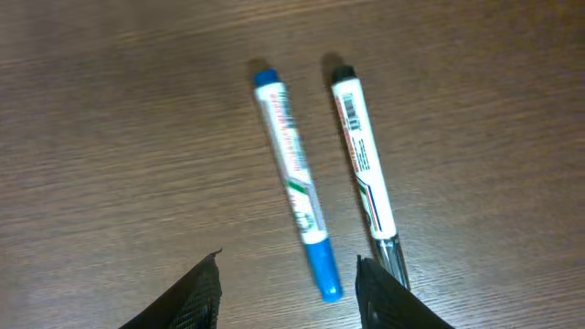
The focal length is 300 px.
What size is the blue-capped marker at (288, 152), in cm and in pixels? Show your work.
Actual span ≈ 14.9 cm
Endpoints: (263, 70), (335, 301)
Apparent span = sqrt((335 - 263)^2 + (301 - 70)^2) = 242 px
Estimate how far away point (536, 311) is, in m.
0.200
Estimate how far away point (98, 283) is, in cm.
18.5
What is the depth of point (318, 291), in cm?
19.2
